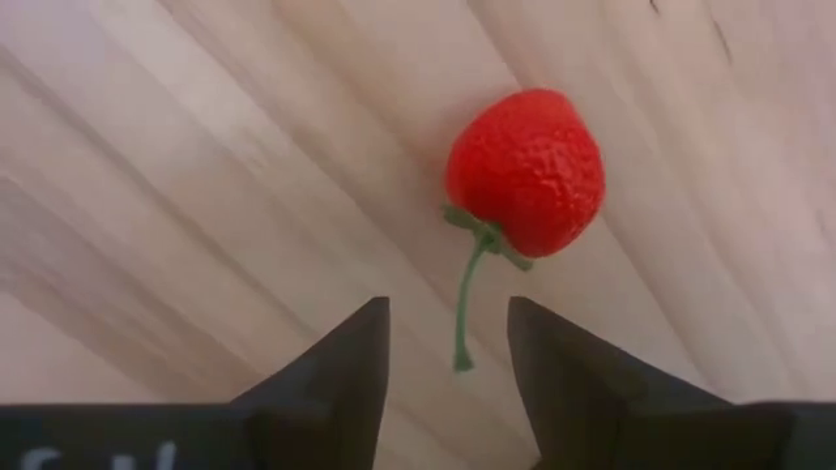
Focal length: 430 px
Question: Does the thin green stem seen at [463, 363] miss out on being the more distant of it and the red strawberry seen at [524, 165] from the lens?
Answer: No.

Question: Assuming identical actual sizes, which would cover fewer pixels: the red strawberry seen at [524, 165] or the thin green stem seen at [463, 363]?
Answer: The thin green stem.

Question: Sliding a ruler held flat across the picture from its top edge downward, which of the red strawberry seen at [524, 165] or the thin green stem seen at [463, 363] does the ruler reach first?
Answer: The red strawberry.

